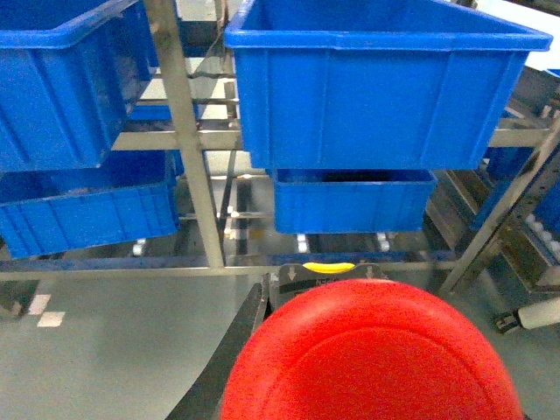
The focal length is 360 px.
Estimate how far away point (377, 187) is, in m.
0.90
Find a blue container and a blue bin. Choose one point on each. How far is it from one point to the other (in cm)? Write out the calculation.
Blue container: pixel (316, 201), depth ≈ 93.2 cm
Blue bin: pixel (360, 83), depth ≈ 40.6 cm
Offset across the image ≈ 11.2 cm
Depth offset = 93.2 - 40.6 = 52.6 cm
Distance = √(offset across the image² + depth offset²) = √(11.2² + 52.6²) = 53.8 cm
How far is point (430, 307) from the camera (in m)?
0.07
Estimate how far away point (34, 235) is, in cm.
87.3
